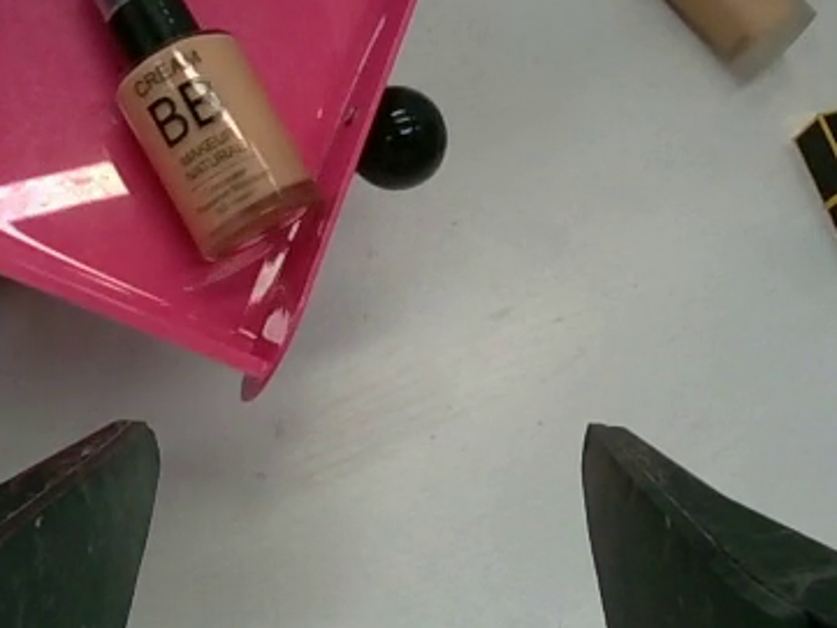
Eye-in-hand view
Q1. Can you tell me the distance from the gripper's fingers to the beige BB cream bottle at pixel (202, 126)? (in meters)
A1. 0.120 meters

